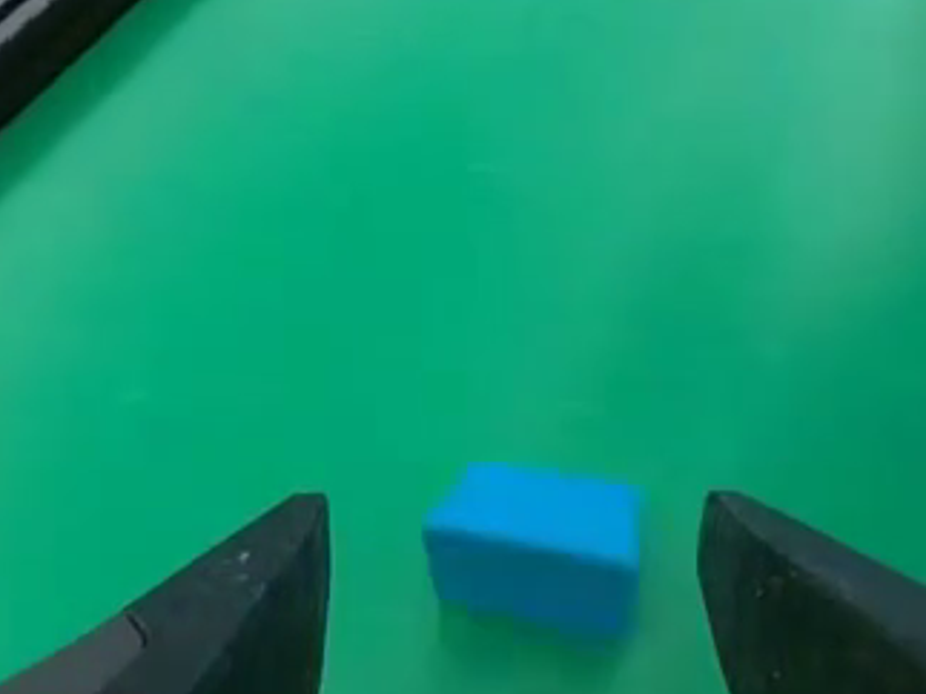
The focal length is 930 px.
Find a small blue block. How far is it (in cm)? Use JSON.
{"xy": [531, 549], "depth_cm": 13.2}
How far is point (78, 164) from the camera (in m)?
0.229
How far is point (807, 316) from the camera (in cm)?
17.9
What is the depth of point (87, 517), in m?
0.171
